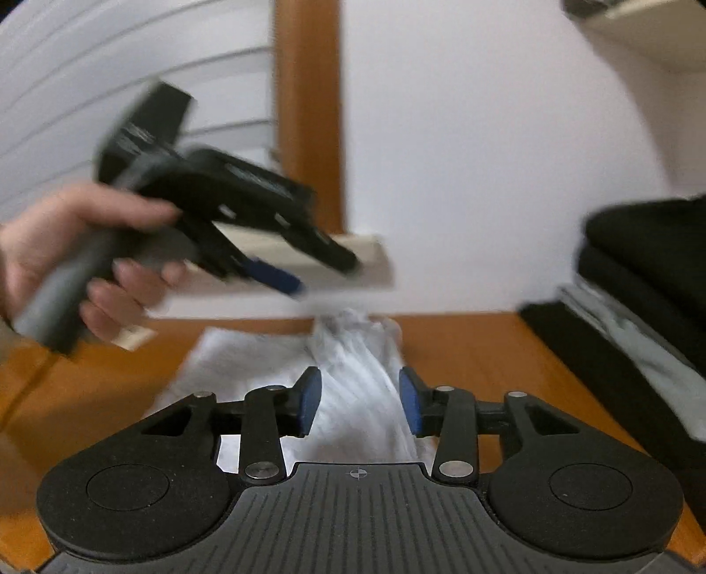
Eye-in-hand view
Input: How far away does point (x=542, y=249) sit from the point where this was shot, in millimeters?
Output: 416 millimeters, roughly.
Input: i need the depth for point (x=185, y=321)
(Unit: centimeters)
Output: Looks like 45.0 centimeters.
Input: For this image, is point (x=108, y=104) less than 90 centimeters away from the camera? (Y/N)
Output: Y
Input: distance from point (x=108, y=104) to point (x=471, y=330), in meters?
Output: Close to 0.716 meters.
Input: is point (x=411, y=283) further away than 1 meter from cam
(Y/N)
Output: N
